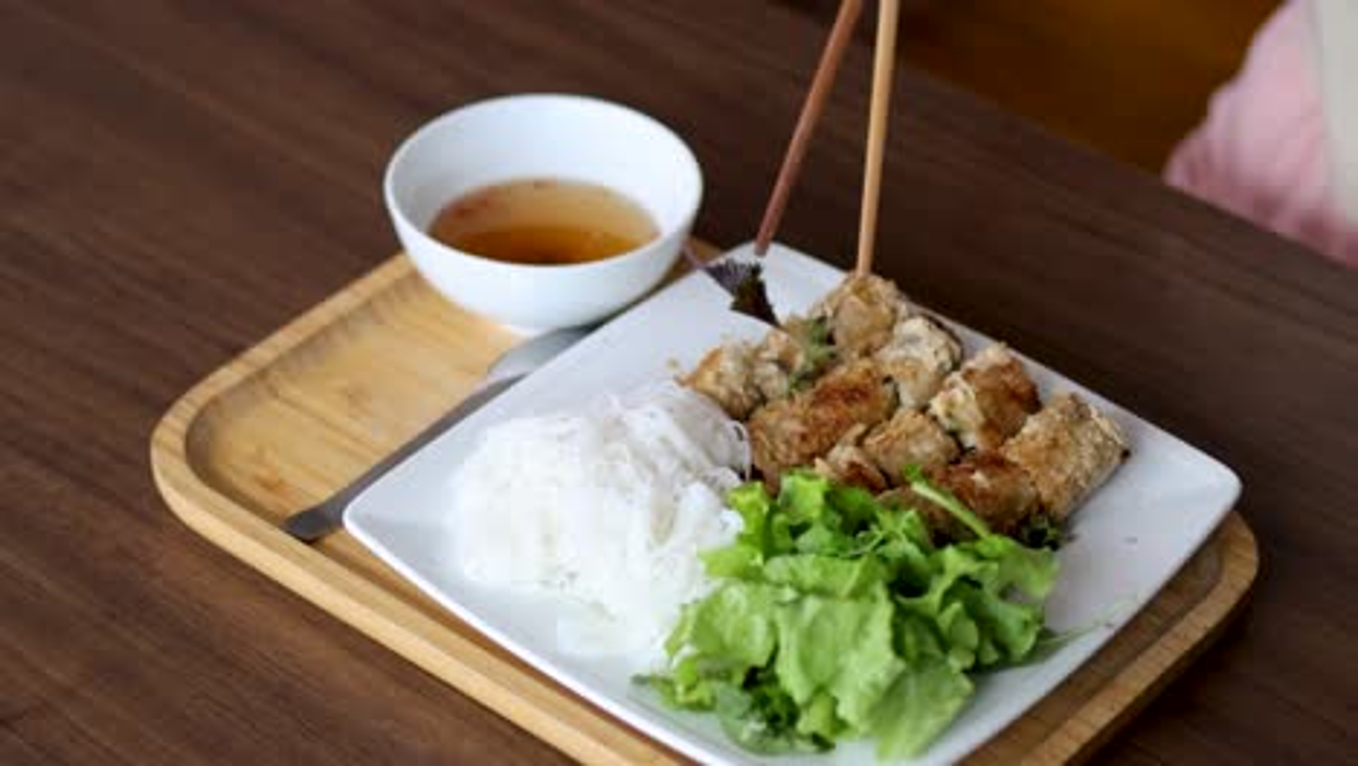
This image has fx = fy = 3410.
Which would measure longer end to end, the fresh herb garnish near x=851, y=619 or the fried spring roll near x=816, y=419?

bigger is the fresh herb garnish

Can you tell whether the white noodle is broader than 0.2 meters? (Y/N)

N

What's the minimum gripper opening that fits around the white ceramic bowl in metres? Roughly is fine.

I'd put it at 0.12 meters.

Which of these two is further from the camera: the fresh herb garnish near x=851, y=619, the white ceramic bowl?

The white ceramic bowl is farther.

